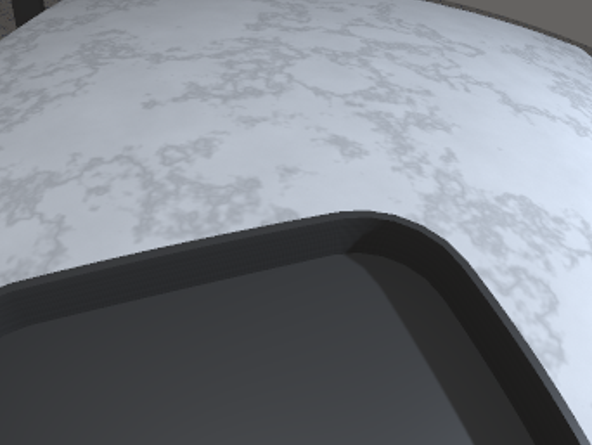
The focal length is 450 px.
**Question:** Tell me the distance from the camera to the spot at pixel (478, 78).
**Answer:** 18.8 inches

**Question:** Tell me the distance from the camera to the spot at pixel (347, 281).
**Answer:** 8.6 inches

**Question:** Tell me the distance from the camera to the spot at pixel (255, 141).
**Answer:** 12.2 inches

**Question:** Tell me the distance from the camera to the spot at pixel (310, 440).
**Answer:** 6.1 inches

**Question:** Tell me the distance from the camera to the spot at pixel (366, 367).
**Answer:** 7.2 inches

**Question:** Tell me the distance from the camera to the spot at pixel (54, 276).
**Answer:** 6.7 inches

